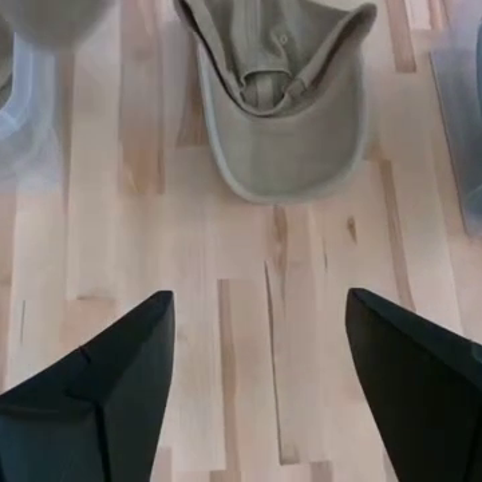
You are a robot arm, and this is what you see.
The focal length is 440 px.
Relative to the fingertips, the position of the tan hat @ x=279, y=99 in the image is higher.
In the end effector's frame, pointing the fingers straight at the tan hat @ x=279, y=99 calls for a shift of 3.8 cm right and 3.4 cm up.
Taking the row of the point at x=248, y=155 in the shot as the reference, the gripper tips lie below it.
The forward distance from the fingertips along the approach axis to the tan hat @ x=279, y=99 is 34.5 cm.
